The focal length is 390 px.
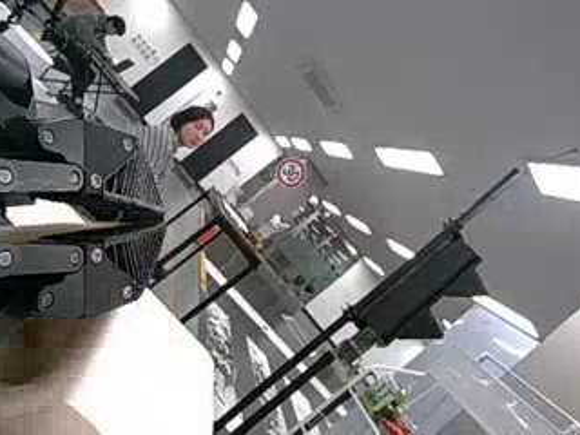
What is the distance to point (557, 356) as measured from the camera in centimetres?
204.8

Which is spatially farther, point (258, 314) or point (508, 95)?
point (258, 314)

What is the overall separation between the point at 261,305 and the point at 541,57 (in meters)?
5.678

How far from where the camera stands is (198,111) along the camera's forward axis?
87.38 inches

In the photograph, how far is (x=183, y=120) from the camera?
218.5 centimetres

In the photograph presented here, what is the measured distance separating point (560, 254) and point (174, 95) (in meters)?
8.676

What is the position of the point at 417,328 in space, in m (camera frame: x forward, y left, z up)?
(2.178, -0.714, -0.622)

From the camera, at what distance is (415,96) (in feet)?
12.430

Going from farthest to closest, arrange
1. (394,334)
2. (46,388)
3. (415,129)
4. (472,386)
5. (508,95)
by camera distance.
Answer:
(415,129)
(508,95)
(394,334)
(472,386)
(46,388)

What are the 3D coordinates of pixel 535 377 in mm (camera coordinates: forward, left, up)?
(2031, -1294, -845)

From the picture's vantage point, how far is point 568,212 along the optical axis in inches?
124.77

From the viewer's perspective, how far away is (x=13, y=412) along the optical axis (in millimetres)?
403

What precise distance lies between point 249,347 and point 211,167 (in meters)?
6.120

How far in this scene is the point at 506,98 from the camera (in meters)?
2.867

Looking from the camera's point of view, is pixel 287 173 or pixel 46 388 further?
pixel 287 173

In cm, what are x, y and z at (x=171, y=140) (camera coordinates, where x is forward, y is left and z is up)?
(213.7, 64.1, 41.7)

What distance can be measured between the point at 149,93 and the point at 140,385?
32.668 feet

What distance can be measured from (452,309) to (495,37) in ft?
16.871

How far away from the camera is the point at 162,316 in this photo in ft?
2.815

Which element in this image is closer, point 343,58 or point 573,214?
point 573,214

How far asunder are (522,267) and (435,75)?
2.443 m

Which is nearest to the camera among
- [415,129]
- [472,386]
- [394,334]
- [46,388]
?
[46,388]

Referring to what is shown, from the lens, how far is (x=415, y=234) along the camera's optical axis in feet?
20.789
